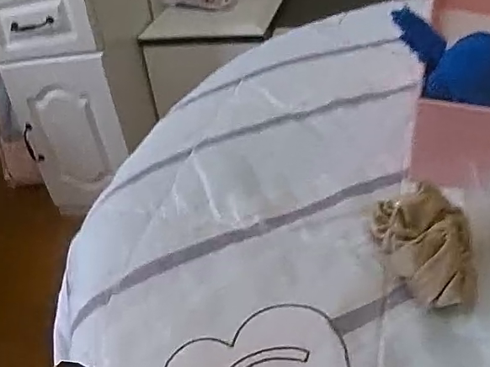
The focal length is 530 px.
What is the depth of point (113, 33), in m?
1.026
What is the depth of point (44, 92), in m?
1.057
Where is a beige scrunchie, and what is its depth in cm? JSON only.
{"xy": [421, 235], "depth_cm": 20.0}
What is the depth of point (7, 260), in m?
1.218
